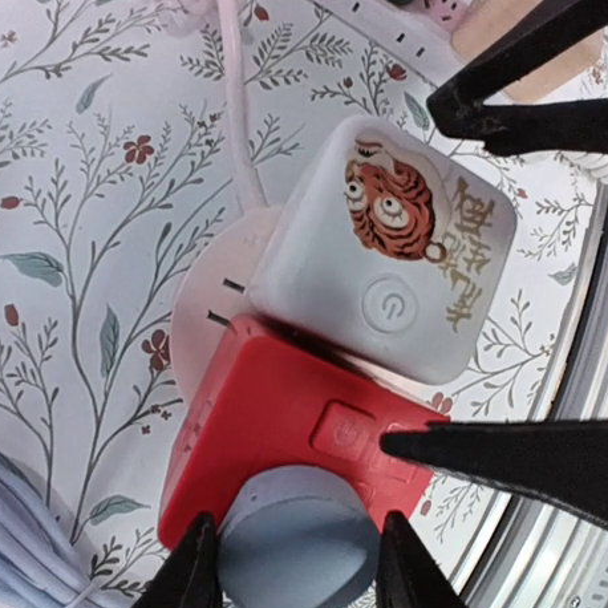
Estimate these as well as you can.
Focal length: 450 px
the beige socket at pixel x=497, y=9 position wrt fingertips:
Right by 9.1 centimetres, up by 14.0 centimetres, forward by 14.5 centimetres
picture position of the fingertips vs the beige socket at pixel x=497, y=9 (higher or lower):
Lower
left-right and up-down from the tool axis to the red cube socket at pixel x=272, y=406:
Left by 0.6 centimetres, up by 2.5 centimetres
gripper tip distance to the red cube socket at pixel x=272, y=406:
3.0 centimetres
